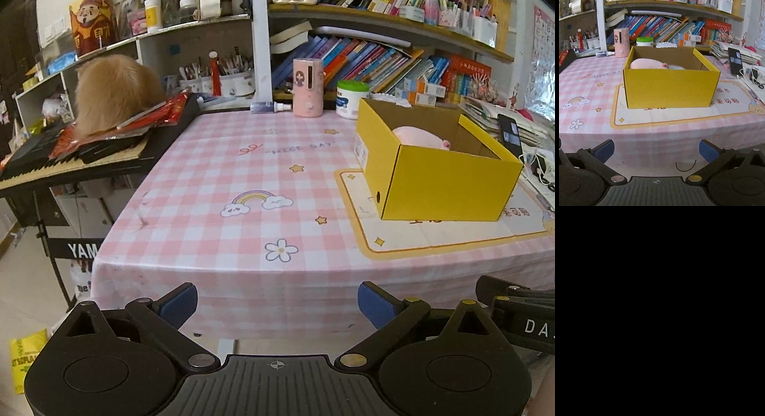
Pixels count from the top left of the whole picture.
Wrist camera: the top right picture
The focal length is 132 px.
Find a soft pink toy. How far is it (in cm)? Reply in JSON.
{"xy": [648, 63], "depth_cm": 32.0}
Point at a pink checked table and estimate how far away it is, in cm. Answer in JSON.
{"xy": [578, 83], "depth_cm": 46.7}
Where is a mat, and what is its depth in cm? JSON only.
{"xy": [678, 115], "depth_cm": 35.0}
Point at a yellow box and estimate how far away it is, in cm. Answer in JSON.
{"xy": [671, 87], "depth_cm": 32.4}
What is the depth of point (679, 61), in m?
0.491
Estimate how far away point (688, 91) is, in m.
0.335
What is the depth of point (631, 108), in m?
0.364
